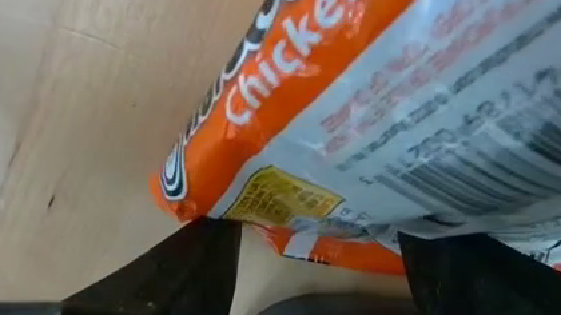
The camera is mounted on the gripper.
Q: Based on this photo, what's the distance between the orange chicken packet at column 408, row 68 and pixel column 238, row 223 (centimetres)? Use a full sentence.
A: In the real scene, the orange chicken packet at column 408, row 68 and pixel column 238, row 223 are separated by 5.9 cm, point to point.
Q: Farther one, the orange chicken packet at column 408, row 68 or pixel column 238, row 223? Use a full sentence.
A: As for the orange chicken packet at column 408, row 68 and pixel column 238, row 223, the farther away is pixel column 238, row 223.
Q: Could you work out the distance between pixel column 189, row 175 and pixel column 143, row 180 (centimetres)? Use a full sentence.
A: In the real scene, pixel column 189, row 175 and pixel column 143, row 180 are separated by 2.2 cm, point to point.
